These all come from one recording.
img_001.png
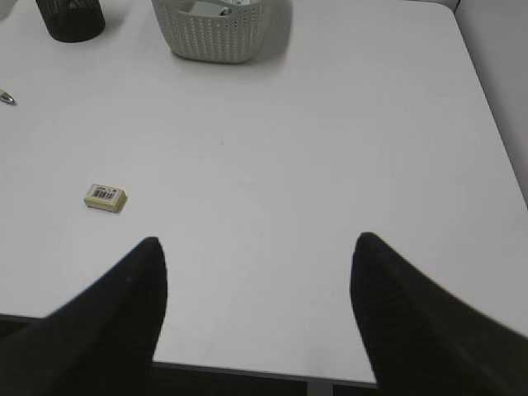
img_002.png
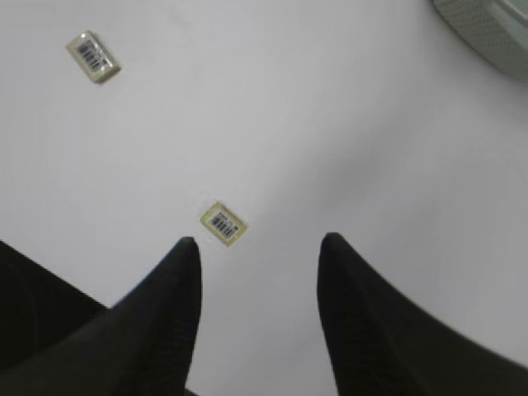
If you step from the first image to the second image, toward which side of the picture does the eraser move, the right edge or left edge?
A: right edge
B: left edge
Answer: A
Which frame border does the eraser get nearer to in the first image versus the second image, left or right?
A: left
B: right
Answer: A
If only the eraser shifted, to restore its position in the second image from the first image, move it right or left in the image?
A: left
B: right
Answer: B
